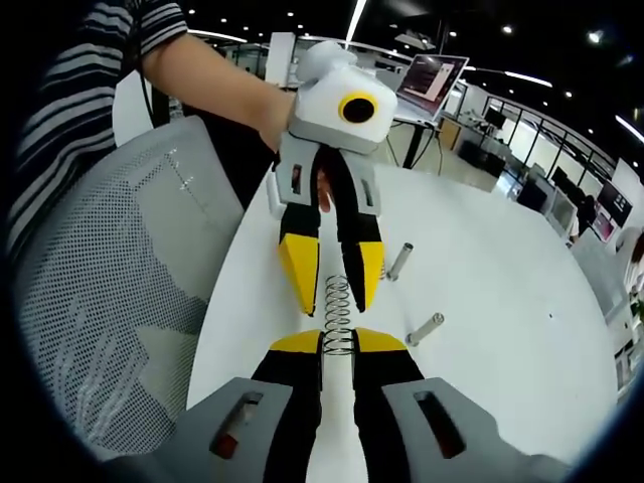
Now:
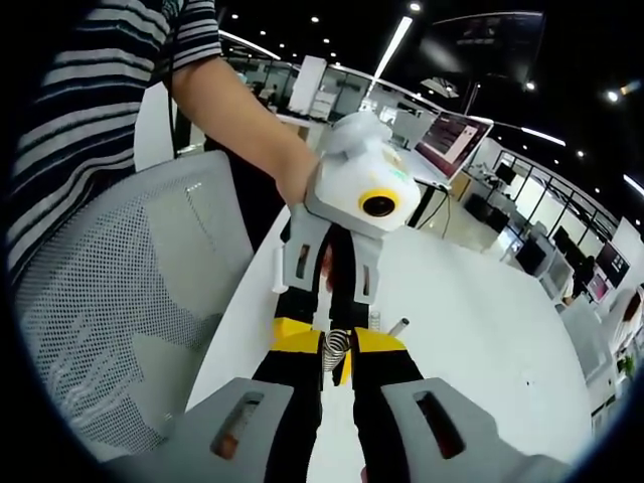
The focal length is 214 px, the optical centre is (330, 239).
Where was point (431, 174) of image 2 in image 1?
[414, 114]
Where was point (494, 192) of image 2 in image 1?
[486, 138]
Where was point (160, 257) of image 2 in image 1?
[149, 223]
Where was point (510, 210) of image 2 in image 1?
[505, 154]
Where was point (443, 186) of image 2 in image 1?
[428, 123]
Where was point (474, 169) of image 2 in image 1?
[463, 117]
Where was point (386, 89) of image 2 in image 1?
[361, 50]
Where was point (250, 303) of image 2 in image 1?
[247, 257]
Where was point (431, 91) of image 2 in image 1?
[406, 45]
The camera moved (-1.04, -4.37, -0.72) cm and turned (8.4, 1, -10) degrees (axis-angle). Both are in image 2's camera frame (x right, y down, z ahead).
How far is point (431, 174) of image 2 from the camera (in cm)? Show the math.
Same point in image 1: (414, 114)
Lens distortion: too large to triangulate
Estimated depth ≈ 58.7 cm
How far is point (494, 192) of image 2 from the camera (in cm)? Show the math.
Same point in image 1: (486, 138)
Lens distortion: too large to triangulate
Estimated depth ≈ 377.1 cm
